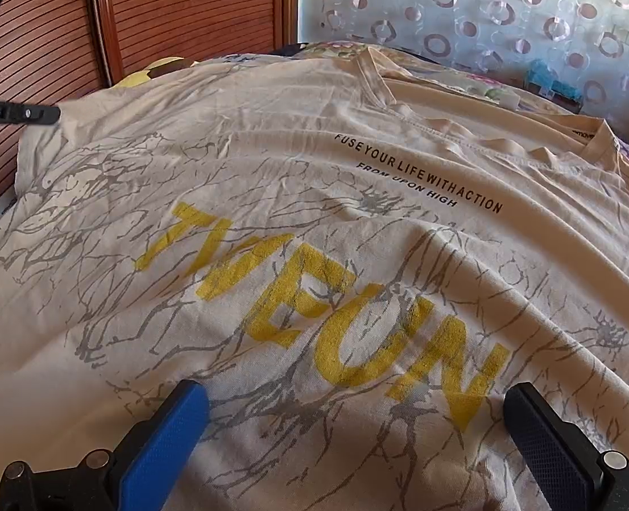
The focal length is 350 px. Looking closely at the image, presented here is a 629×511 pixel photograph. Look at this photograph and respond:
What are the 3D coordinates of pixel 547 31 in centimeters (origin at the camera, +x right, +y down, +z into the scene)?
(115.8, -122.7, 126.9)

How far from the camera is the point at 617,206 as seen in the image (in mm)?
188

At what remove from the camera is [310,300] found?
0.147 m

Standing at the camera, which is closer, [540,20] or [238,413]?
[238,413]

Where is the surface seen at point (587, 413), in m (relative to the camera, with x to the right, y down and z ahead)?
(0.110, 0.063, 0.101)

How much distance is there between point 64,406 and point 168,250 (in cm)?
9.4

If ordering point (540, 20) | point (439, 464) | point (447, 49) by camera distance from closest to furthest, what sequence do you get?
point (439, 464), point (540, 20), point (447, 49)

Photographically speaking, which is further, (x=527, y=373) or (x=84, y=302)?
(x=84, y=302)

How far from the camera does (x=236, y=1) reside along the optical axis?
2.964 ft

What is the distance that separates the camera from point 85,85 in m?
0.652

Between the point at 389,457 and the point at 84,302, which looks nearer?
the point at 389,457

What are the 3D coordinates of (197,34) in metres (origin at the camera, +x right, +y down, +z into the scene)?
(-0.361, -0.652, 0.855)

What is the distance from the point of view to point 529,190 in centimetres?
19.5

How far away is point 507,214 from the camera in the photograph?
0.179m

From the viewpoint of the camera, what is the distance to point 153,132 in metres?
0.268

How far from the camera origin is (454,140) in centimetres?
23.8

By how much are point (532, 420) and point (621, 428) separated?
66 mm

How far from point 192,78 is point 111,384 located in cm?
33.9

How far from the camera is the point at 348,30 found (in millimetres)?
1871

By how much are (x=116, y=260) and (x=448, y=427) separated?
0.177 m

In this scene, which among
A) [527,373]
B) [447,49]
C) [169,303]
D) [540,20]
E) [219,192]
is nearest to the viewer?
[527,373]

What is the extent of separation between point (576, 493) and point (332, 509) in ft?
0.240

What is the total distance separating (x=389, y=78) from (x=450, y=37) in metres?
1.805
